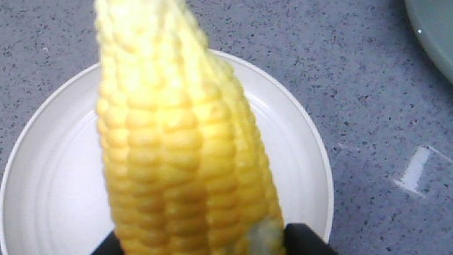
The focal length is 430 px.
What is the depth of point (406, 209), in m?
0.26
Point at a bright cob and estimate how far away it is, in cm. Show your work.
Position in the image: (197, 217)
Endpoints: (106, 180), (264, 151)
Apparent size = √((264 − 106)² + (180 − 151)²) = 161 px
True size ≈ 3.7 cm
Depth = focal length × true size / apparent size = 430 × 3.7 / 161 = 9.9 cm
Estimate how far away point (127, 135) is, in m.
0.09
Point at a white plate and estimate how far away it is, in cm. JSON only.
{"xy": [54, 214], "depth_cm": 26.2}
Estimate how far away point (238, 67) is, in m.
0.28
